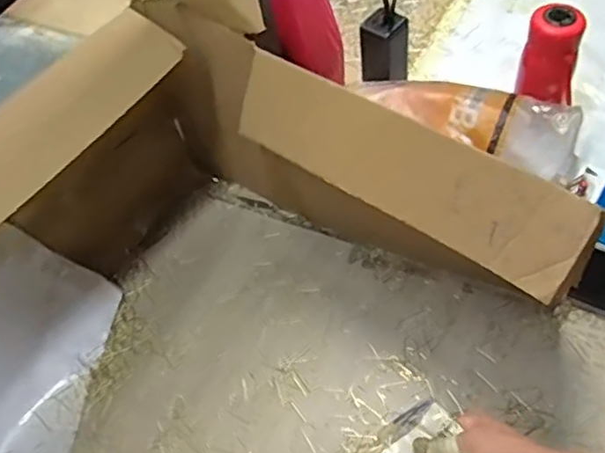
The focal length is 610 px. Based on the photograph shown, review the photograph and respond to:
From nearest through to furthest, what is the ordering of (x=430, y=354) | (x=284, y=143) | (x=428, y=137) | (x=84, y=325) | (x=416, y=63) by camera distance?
1. (x=428, y=137)
2. (x=284, y=143)
3. (x=430, y=354)
4. (x=84, y=325)
5. (x=416, y=63)

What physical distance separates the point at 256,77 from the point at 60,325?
381 mm

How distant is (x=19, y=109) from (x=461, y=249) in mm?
441

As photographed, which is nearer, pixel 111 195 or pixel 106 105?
pixel 106 105

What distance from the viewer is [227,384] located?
0.69m

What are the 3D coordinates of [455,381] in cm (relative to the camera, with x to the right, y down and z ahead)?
(17.1, 17.3, 66.0)

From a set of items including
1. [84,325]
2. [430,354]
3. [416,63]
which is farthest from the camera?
[416,63]

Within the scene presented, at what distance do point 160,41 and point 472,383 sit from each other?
0.49 m

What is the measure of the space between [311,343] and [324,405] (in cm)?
7.8

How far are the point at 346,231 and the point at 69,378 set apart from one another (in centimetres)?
37.8

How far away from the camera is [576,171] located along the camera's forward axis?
771mm

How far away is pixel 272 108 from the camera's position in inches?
24.36

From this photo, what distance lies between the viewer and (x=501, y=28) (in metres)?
1.02

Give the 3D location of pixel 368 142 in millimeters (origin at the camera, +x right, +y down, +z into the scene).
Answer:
(62, -77, 569)

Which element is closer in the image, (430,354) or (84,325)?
(430,354)

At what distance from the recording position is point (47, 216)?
2.447 feet

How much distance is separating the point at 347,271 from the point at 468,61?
17.65 inches

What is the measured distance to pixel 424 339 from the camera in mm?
695

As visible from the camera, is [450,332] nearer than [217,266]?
Yes

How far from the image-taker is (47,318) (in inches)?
29.39

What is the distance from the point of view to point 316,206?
2.637 ft

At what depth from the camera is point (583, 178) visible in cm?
77.7

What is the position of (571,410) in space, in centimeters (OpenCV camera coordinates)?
(29.1, 19.9, 62.5)
